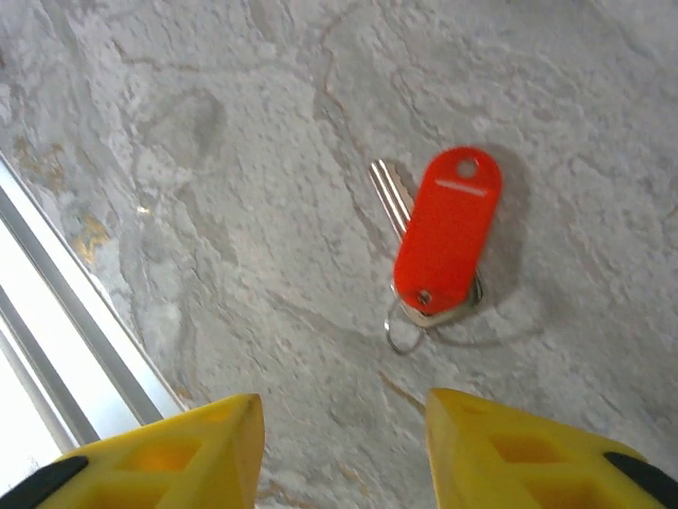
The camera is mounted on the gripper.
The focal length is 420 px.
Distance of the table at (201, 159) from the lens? 15.0 centimetres, roughly.
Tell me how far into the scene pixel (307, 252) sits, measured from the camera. It's roughly 13.5 centimetres from the lens.
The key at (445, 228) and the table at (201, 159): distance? It's about 9.1 centimetres.
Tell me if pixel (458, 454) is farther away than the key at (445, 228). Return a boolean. False
